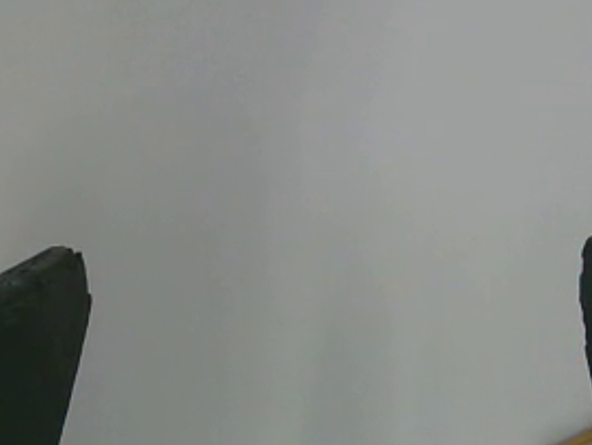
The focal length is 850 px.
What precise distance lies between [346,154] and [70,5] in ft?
0.53

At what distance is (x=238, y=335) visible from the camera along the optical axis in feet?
1.24

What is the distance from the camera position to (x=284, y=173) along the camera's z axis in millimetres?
408

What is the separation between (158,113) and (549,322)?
21.2cm

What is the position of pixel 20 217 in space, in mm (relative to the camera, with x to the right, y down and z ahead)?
(-124, -3, 385)

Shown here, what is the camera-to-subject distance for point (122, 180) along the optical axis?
0.40 meters

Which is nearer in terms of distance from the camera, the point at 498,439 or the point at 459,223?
the point at 498,439

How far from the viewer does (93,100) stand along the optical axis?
0.41m

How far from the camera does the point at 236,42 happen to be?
1.414 ft

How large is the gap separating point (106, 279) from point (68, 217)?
35mm

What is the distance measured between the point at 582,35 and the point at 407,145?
0.424ft

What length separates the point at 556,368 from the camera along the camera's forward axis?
0.39 m

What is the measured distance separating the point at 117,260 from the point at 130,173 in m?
0.04

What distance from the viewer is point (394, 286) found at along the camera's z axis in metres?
0.40

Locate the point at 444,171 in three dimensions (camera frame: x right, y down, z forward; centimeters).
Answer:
(7.4, -2.6, 41.9)

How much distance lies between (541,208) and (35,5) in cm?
27.4

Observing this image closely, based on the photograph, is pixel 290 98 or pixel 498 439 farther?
pixel 290 98

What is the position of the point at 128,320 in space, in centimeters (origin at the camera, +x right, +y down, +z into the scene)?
(-7.3, 4.2, 37.4)

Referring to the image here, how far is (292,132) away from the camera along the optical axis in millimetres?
416

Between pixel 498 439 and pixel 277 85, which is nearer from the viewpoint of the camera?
pixel 498 439

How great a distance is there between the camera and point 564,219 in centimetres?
41.8
